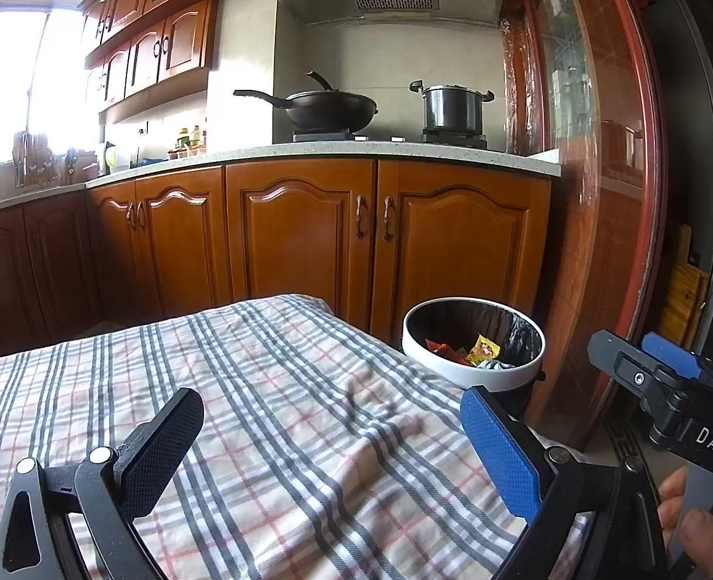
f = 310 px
### What's the camera's distance to pixel x=417, y=406 in millimeters?
~297 millimeters

### What's the camera's distance to pixel x=98, y=130 in millimeters?
~1458 millimeters

### What's the camera's distance to pixel x=417, y=63 in millimeters?
~1089 millimeters

### What's the camera's distance to pixel x=454, y=342 in millimeters?
~514 millimeters

### What's the camera's distance to pixel x=67, y=245 in millimeters?
~975 millimeters

### What's the camera's distance to pixel x=388, y=383 in millimeters?
~328 millimeters

### the depth at pixel x=249, y=319 in millimeters?
~451 millimeters

